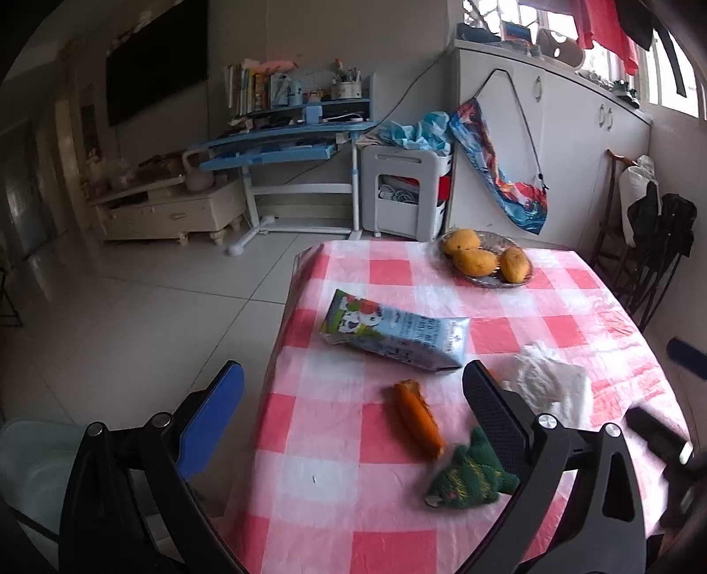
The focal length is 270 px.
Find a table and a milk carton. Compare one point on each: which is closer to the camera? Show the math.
Table: at (336, 468), depth ≈ 16.6 cm
Milk carton: at (396, 336), depth ≈ 21.0 cm
Comparison: 16.6 < 21.0
Answer: table
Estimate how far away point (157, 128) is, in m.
1.332
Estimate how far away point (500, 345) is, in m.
0.256
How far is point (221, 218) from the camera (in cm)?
131.4
